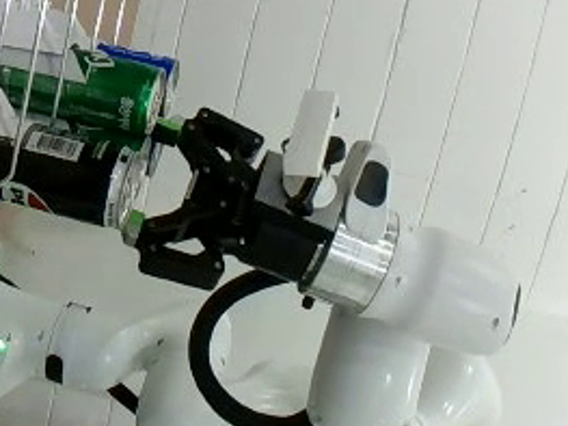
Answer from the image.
does the point at (x=314, y=282) sit further than 100 centimetres away from the lens
Return JSON.
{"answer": false}
does the point at (x=508, y=373) sit further than 400 centimetres away from the lens
Return JSON.
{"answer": false}
does the point at (x=20, y=3) sit further than 40 centimetres away from the lens
Return JSON.
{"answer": true}
does the point at (x=337, y=249) sit further than 87 centimetres away from the lens
Return JSON.
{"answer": false}
does the point at (x=508, y=76) sit further than 100 centimetres away from the lens
Return JSON.
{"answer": true}
does the point at (x=558, y=232) sit further than 430 centimetres away from the lens
Return JSON.
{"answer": false}
Next, the distance between the point at (x=558, y=232) and the point at (x=1, y=407). (in cm) Return JSON.
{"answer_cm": 180}
For the log: distance between the point at (x=508, y=373) and the point at (x=20, y=3) in cm? Return JSON.
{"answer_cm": 201}
